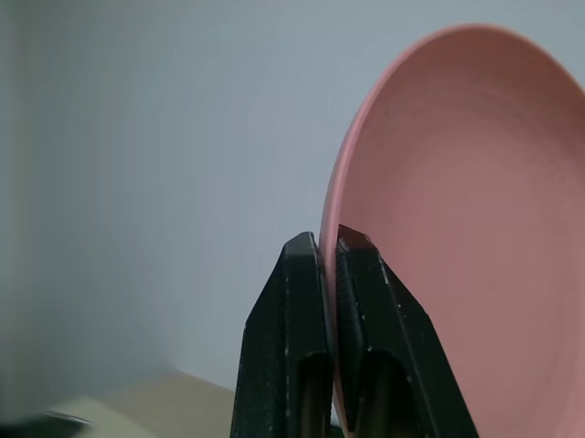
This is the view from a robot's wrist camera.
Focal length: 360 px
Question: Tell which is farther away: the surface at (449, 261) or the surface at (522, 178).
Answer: the surface at (522, 178)

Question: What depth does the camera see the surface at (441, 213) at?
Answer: 14 cm

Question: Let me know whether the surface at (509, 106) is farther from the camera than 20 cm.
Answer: no

